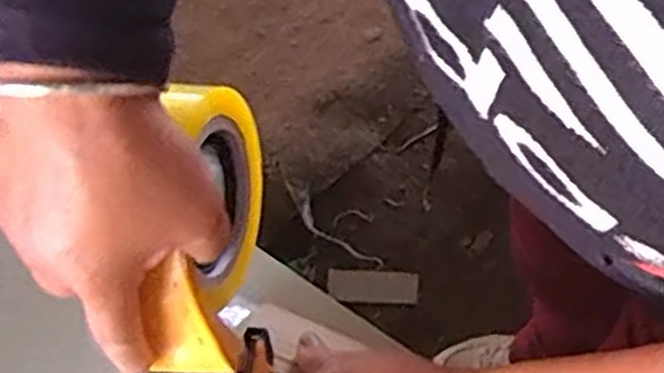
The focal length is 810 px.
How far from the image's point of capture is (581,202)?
9.63 inches

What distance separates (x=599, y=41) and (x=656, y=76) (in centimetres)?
1.8

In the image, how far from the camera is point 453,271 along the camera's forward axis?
1.408 meters

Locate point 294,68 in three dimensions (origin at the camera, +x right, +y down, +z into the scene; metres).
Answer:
(-0.070, -0.231, 1.615)

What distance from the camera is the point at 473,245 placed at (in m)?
1.428

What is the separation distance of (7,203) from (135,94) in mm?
78

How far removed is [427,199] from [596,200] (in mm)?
1256

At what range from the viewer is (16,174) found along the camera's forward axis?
33.3 centimetres

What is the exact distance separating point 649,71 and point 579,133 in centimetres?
3.4

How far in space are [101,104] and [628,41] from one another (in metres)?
0.196

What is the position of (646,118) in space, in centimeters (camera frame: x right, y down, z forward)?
(7.5, -1.6, 18.8)

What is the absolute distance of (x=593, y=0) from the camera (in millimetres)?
190

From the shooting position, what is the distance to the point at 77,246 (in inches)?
12.97

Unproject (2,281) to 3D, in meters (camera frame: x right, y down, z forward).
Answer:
(-0.251, 0.074, 0.634)

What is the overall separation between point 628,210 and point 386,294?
1185 mm

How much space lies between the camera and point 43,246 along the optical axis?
33.9 centimetres

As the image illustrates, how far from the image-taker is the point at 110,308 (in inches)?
13.74

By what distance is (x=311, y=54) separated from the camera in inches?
64.69
